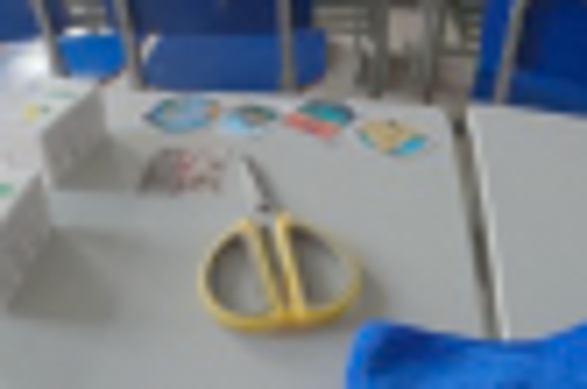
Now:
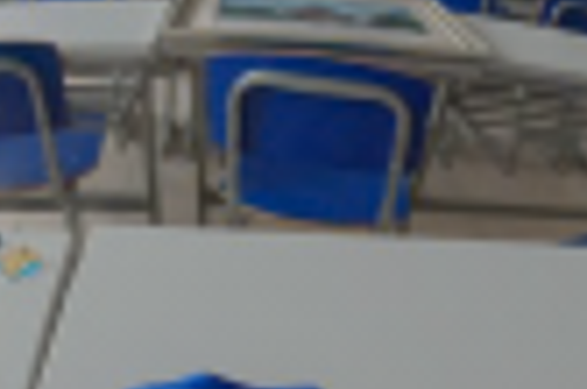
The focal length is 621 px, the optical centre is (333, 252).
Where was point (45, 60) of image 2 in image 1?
out of view
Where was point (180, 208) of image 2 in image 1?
hidden
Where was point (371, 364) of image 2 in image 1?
out of view
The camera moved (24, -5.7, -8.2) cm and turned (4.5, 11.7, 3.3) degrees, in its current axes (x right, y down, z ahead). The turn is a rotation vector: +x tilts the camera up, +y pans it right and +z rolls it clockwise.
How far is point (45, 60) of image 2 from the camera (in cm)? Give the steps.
Same point in image 1: out of view, so can't triangulate
Depth: about 97.1 cm
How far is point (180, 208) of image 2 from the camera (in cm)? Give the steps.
Same point in image 1: hidden, so can't triangulate
Depth: about 193.9 cm
